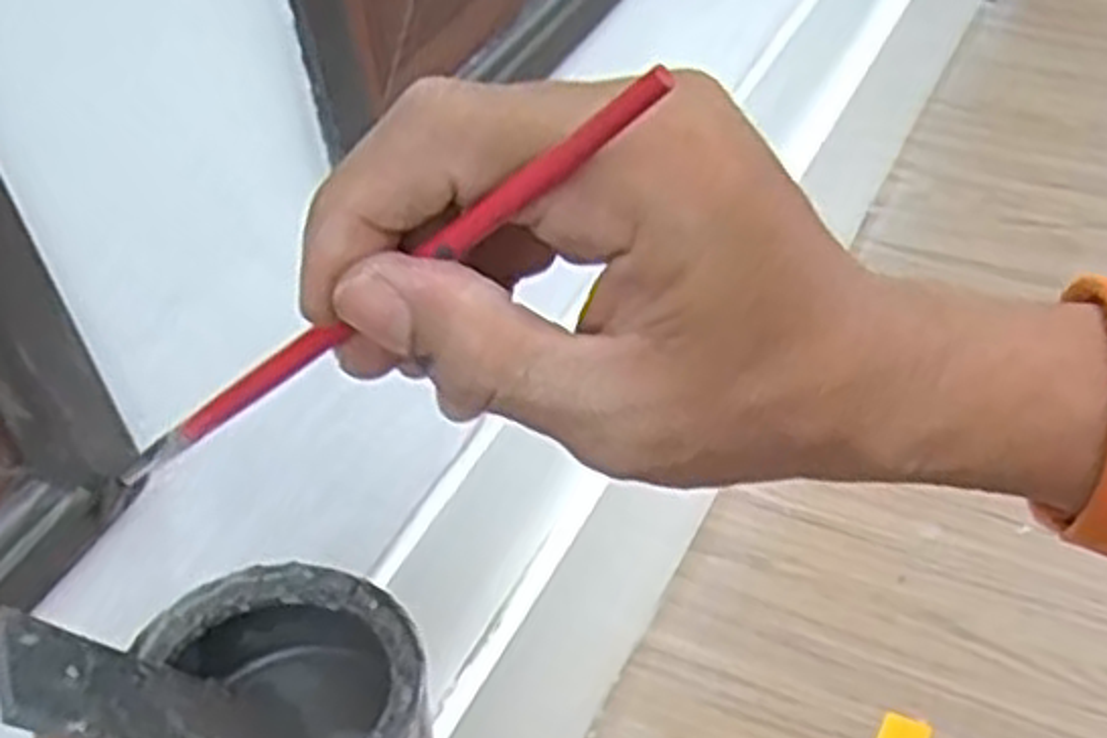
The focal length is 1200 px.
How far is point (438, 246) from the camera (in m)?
0.25
